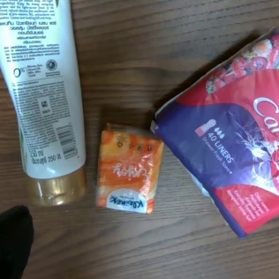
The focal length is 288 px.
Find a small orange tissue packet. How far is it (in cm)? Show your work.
Position in the image: (129, 172)
Edges: (123, 210), (134, 128)
Apparent size = sqrt((134 - 123)^2 + (210 - 128)^2) = 83 px
True size ≈ 7.6 cm
Depth = focal length * true size / apparent size = 288 * 7.6 / 83 = 26.4 cm
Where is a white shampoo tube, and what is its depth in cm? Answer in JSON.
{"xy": [35, 76], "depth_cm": 20.5}
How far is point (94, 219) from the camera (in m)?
0.291
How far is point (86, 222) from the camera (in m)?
0.292
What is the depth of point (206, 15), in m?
0.236
